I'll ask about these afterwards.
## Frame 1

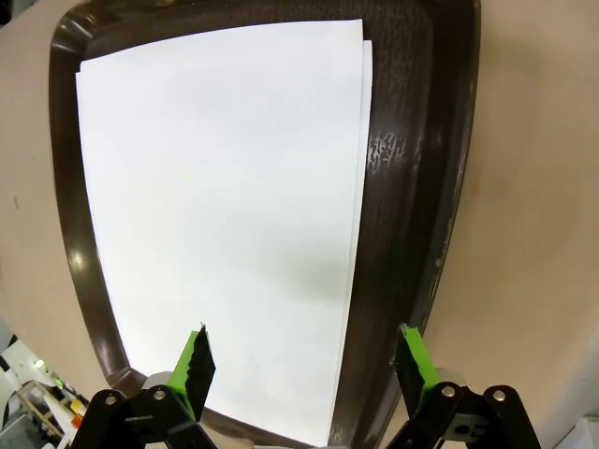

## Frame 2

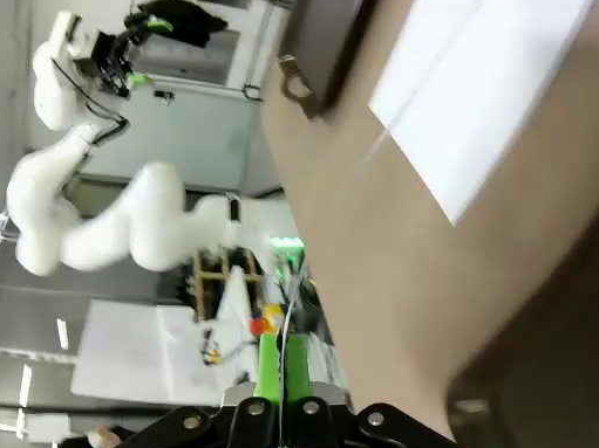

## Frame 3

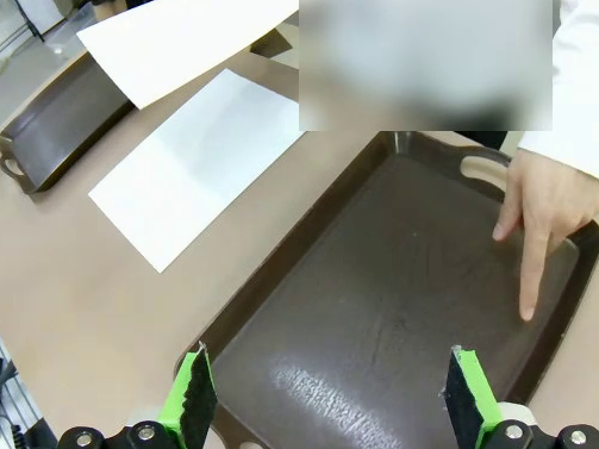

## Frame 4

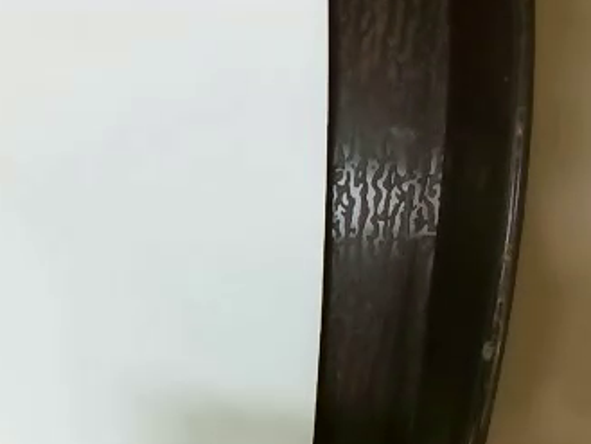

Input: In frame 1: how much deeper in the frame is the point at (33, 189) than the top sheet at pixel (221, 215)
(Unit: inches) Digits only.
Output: 3.5
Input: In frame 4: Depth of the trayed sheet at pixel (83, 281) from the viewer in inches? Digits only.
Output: 7.4
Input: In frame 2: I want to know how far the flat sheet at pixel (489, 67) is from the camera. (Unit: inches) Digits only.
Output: 12.1
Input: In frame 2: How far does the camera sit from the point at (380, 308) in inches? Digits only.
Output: 17.0
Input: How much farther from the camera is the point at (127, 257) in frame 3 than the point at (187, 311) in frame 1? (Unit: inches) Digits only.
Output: 10.5
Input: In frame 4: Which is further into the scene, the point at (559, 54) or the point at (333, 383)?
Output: point at (333, 383)
